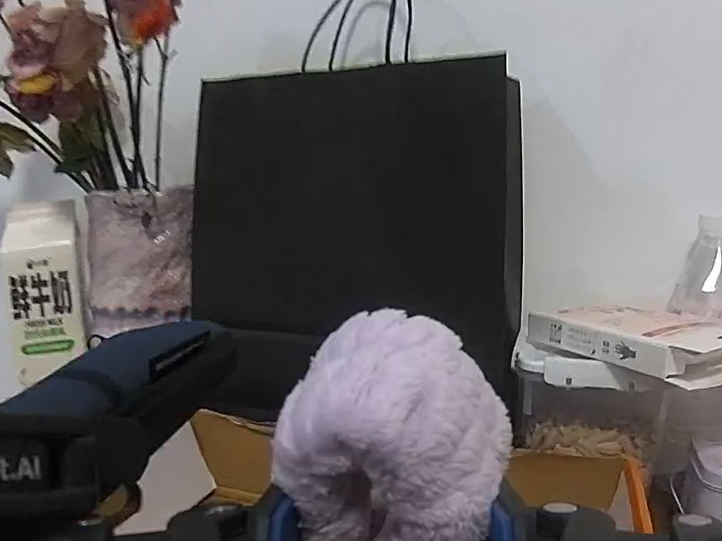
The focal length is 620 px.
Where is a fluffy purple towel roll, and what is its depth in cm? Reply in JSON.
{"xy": [391, 441], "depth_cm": 10.8}
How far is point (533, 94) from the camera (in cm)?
47.4
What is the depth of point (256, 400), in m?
0.478
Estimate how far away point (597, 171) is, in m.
0.473
